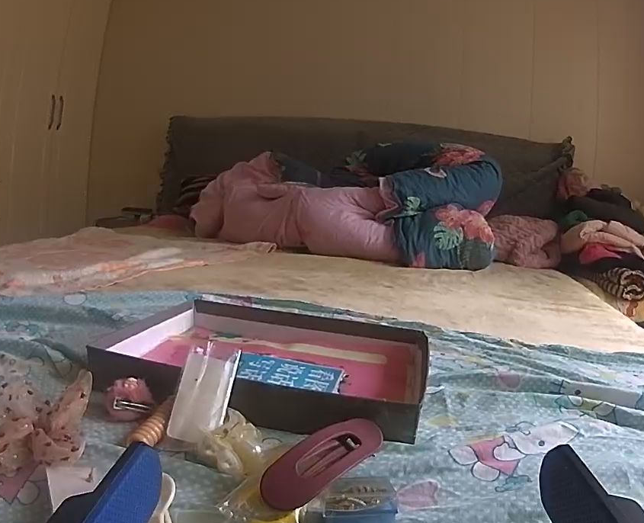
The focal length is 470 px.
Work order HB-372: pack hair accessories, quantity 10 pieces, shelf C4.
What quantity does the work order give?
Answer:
10 pieces
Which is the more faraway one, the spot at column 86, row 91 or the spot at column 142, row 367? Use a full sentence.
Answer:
Depth comparison of the spot at column 86, row 91 and the spot at column 142, row 367: the farther is the spot at column 86, row 91.
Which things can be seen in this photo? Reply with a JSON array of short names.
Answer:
["bed", "headboard", "rolled-up bedding", "pile of clothes", "open shallow box", "hair clip", "scrunchie", "patterned sheet", "cupboard doors", "gripper jaws"]
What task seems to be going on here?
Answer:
Sorting hair accessories into a box
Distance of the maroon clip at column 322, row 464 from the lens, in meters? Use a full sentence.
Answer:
From the lens, the maroon clip at column 322, row 464 is about 0.26 m away.
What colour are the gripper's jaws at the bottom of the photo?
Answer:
Blue
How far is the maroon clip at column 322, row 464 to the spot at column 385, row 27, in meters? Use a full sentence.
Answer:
The real-world distance between the maroon clip at column 322, row 464 and the spot at column 385, row 27 is approximately 2.61 m.
